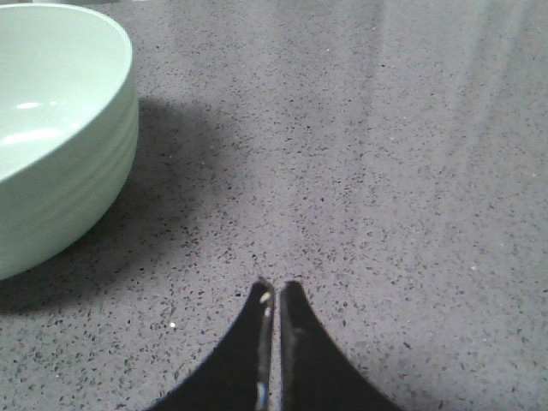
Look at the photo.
Find: distance between gripper tips and the bowl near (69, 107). Use a full sentence.
Answer:
The bowl is located 263 mm from the end effector's fingertips.
